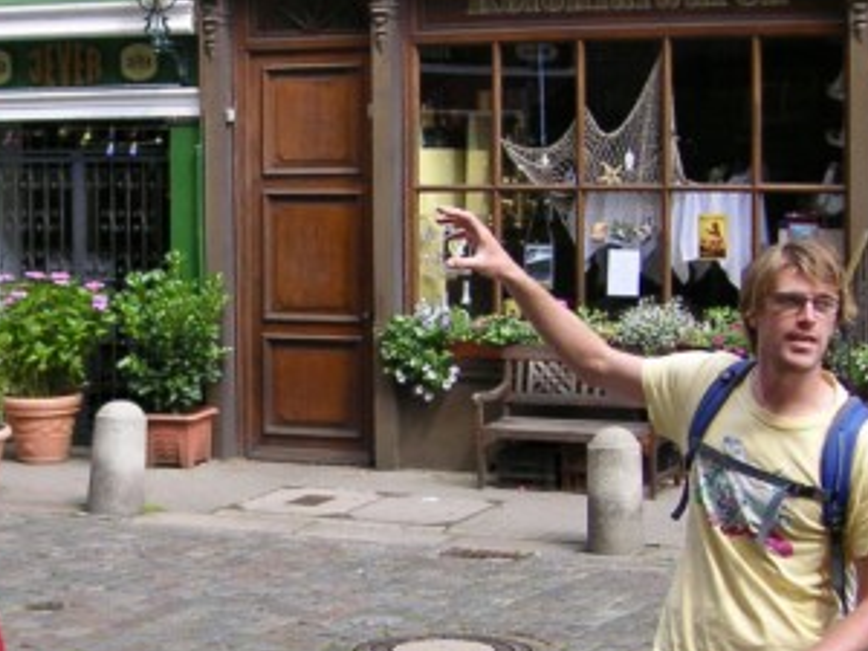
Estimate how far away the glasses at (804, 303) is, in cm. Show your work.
Endpoints: (766, 300), (840, 310)
True size ≈ 14.5 cm
Size in pixels = √((840 − 766)² + (310 − 300)²) = 75 px
Focal length ≈ 2260 px
Depth = focal length × true size / size in pixels = 2260 × 14.5 / 75 = 436.9 cm
